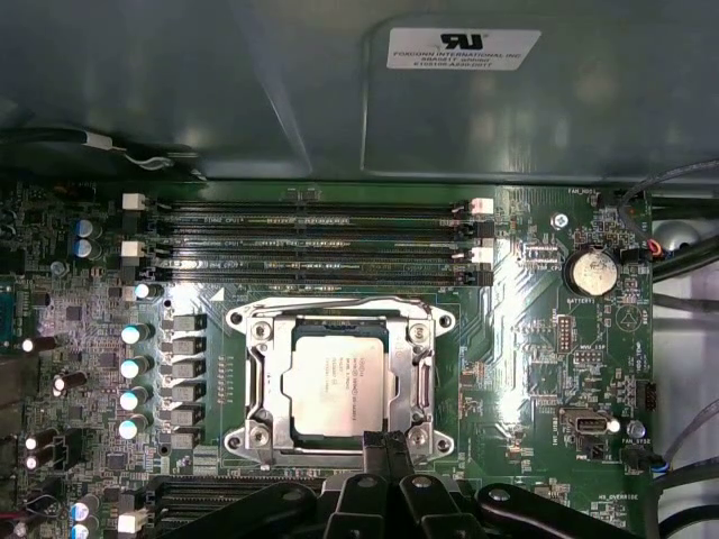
Prompt: If you stretched a string from the coin battery at x=592, y=271 straight to the cpu cover at x=261, y=383, how long would it be?
Response: 0.155m

Prompt: Find the distance between the cpu cover at x=261, y=383 and the camera.
Response: 0.196m

Prompt: What distance separates the coin battery at x=592, y=271 from the camera?
Response: 0.197m

